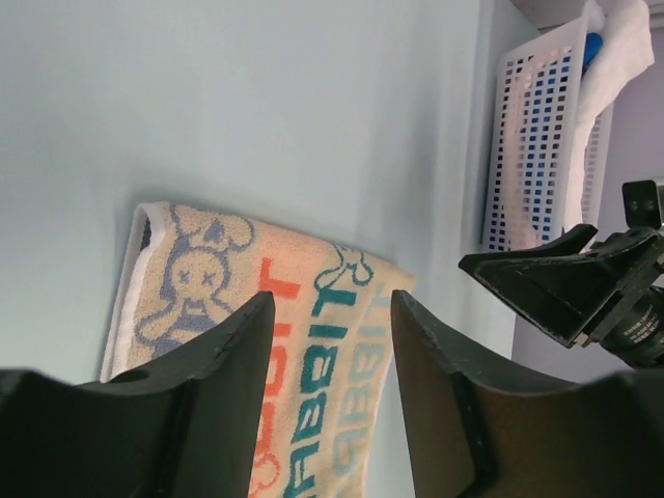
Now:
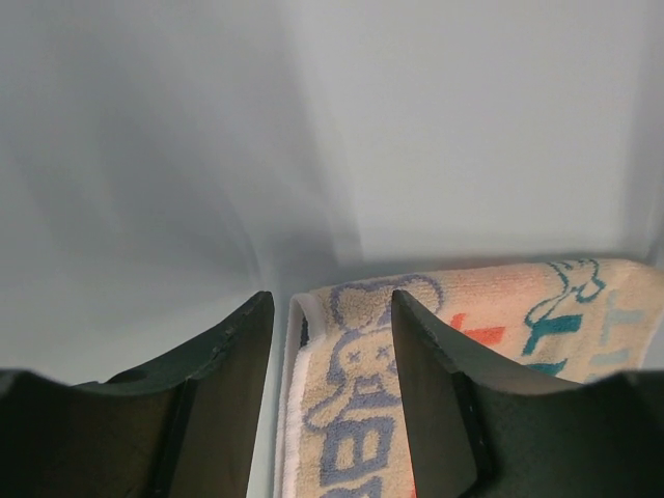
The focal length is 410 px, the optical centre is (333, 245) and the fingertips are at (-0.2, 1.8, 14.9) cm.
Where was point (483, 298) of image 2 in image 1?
[283, 247]
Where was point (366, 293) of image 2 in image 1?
[198, 211]
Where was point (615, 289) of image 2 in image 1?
[382, 282]
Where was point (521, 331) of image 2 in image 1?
[311, 293]
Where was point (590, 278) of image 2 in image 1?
[359, 260]
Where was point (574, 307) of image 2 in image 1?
[350, 285]
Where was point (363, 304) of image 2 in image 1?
[195, 216]
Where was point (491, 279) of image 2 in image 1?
[289, 234]
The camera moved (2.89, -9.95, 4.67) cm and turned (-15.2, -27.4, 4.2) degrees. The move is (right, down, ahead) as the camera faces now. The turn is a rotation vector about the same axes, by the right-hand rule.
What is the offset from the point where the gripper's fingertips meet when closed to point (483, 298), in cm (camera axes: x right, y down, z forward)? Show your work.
Same point in image 1: (283, 247)
Lens distortion: small
Corrected for the turn = (283, 247) rotated by (15.2, 27.4, -4.2) degrees = (485, 127)
Disparity in y = 127 − 298 = -171 px
Pixels from centre = 127 − 245 = -118 px
Depth = (focal length × move down − pixels from centre × move ahead) ÷ disparity = (410 × (-9.95) − (-118) × 4.67) ÷ (-171) = (-4079.5 − (-551.06)) ÷ (-171) = -3528.44 ÷ (-171) = 20.6 cm
Right of the camera = (x − centre x) × depth ÷ focal length = (483 − 333) × 20.6 ÷ 410 = 7.5 cm
Down from the camera = (y − centre y) × depth ÷ focal length = (298 − 245) × 20.6 ÷ 410 = 2.7 cm
From the fingertips = (right, down, depth) − fingertips = (7.5, 2.7, 20.6) − (-0.2, 1.8, 14.9) = (7.7, 0.9, 5.7) cm
Between the fingers? no
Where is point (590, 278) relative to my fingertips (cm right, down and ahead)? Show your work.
Same point in image 1: (359, 260)
Lens distortion: small
Corrected for the turn = (359, 260) rotated by (15.2, 27.4, -4.2) degrees = (582, 130)
Disparity in y = 130 − 278 = -148 px
Pixels from centre = 130 − 245 = -115 px
Depth = (focal length × move down − pixels from centre × move ahead) ÷ disparity = (410 × (-9.95) − (-115) × 4.67) ÷ (-148) = (-4079.5 − (-537.05)) ÷ (-148) = -3542.45 ÷ (-148) = 23.9 cm
Right of the camera ≈ 15.3 cm
Down from the camera ≈ 2.0 cm
From the fingertips = (right, down, depth) − fingertips = (15.3, 2.0, 23.9) − (-0.2, 1.8, 14.9) = (15.5, 0.2, 9.0) cm
Between the fingers? no
